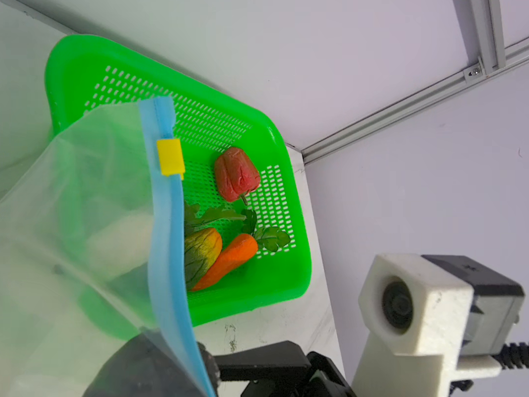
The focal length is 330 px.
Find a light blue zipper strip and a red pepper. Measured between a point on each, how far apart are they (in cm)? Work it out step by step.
Light blue zipper strip: pixel (158, 112), depth ≈ 10.1 cm
Red pepper: pixel (236, 173), depth ≈ 50.8 cm
Difference in the image plane ≈ 7.1 cm
Depth difference = 50.8 − 10.1 = 40.7 cm
Distance = √(difference in the image plane² + depth difference²) = √(7.1² + 40.7²) = 41.3 cm
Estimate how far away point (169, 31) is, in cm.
45.1
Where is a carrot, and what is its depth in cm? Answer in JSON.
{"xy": [239, 251], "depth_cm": 47.8}
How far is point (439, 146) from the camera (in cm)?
68.1
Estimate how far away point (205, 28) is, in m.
0.456
